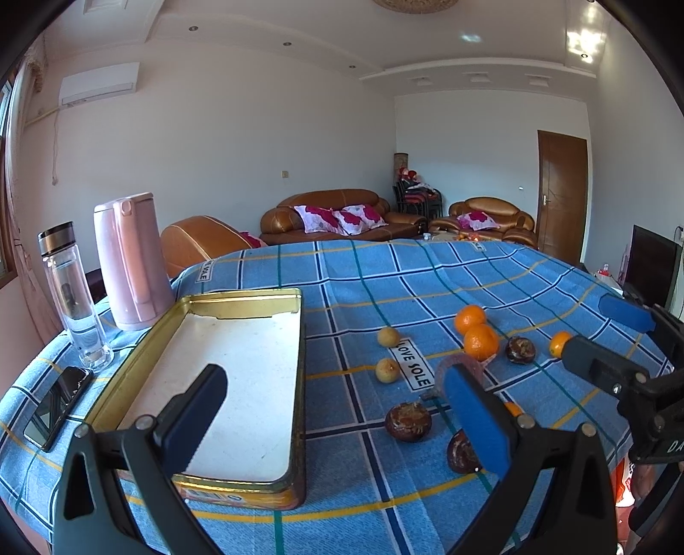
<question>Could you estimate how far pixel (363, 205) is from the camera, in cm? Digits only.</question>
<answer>327.5</answer>
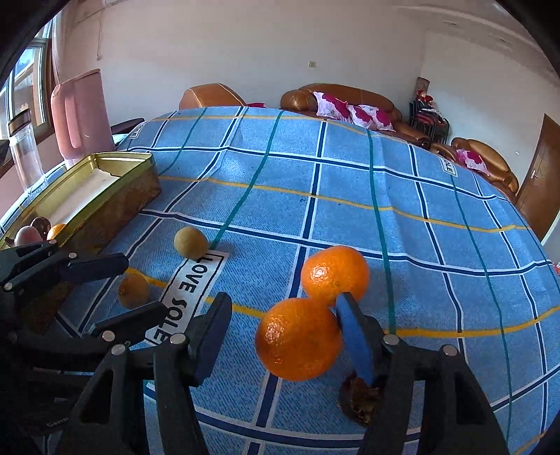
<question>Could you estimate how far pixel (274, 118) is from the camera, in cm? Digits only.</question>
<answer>31.8</answer>
